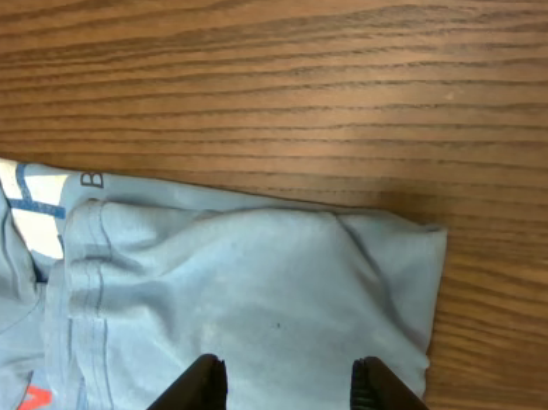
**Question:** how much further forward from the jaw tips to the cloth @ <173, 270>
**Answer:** roughly 15.1 centimeters

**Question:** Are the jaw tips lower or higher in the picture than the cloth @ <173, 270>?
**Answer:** lower

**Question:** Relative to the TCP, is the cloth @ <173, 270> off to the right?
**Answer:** no

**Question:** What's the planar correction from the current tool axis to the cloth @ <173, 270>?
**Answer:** left by 6.6 centimeters, down by 6.7 centimeters

